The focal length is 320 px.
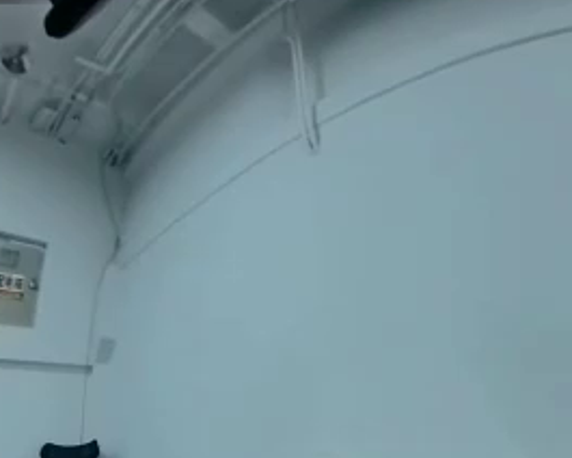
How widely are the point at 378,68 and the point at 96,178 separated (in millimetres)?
2153

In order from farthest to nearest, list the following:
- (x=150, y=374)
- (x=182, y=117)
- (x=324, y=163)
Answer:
(x=182, y=117), (x=150, y=374), (x=324, y=163)

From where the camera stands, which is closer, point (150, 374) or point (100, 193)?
point (150, 374)

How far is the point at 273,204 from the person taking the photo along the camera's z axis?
1.317m

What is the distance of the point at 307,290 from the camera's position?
3.386 ft

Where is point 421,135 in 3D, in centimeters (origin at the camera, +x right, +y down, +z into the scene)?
(39.0, -30.3, 97.8)

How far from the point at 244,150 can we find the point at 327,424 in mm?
1240

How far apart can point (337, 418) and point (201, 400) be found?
0.669m

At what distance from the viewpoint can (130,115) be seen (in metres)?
2.417

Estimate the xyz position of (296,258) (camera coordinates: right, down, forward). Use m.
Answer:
(0.034, 0.095, 1.119)

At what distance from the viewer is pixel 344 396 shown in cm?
79.7

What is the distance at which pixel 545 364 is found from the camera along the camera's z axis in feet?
1.641

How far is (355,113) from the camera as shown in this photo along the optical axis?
1220mm

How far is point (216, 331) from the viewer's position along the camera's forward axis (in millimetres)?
1283

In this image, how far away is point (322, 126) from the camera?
1.307 m

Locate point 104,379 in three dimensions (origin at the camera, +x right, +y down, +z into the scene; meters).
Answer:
(-1.219, 0.855, 1.942)

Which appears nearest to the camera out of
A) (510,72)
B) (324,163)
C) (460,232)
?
(460,232)

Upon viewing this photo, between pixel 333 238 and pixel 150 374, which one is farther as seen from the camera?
pixel 150 374

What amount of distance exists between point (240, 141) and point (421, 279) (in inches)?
46.16

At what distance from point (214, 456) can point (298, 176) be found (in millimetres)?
1102

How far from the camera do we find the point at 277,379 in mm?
984

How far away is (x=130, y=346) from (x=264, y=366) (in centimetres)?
115.2

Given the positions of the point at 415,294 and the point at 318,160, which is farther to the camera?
the point at 318,160
